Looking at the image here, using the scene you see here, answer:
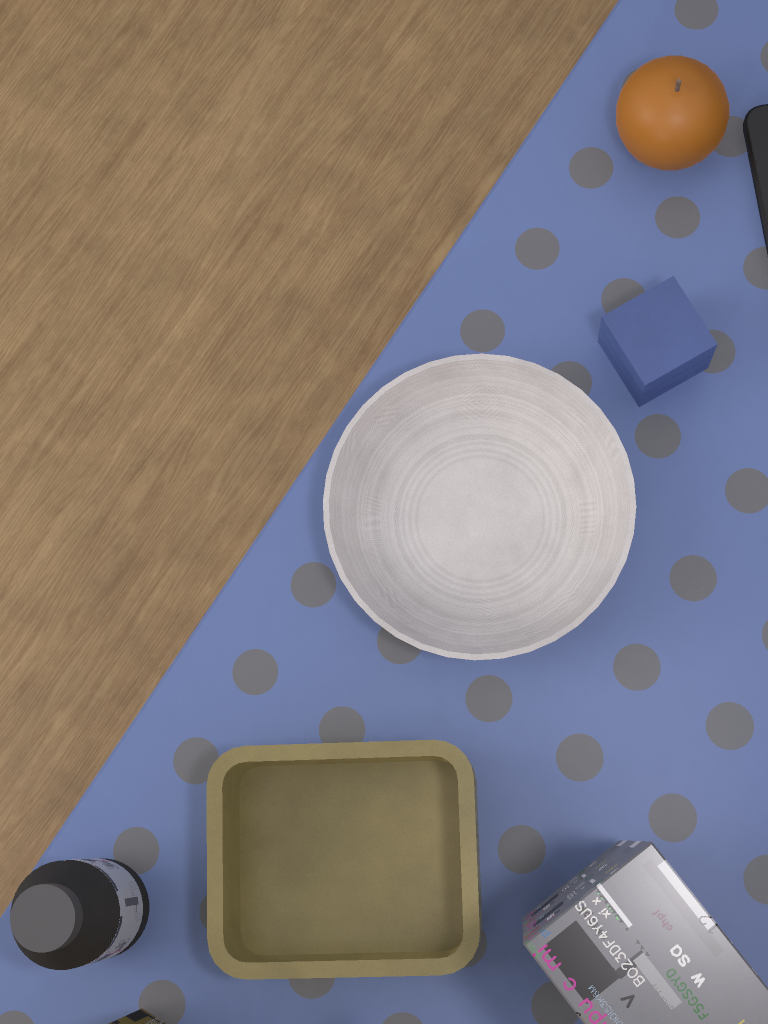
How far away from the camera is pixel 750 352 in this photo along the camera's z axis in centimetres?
85.6

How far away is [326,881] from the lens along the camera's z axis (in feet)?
2.680

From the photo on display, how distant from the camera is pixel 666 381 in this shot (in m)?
0.832

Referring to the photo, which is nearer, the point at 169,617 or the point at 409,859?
the point at 409,859

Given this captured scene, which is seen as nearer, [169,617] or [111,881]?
[111,881]

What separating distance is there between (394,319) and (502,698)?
1019mm

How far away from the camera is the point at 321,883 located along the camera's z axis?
817mm

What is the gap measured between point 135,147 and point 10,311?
24.0cm

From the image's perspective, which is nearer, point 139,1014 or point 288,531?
point 139,1014

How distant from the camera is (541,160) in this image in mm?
887

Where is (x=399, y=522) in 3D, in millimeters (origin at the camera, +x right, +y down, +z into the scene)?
(8, 6, 849)

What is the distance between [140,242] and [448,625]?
112.8 cm

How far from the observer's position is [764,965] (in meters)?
0.794

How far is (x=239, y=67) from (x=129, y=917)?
130.8cm

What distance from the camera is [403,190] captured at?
6.000 ft

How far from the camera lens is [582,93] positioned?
0.893 metres

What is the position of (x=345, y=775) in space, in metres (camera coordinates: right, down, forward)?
(-0.020, 0.135, 0.827)
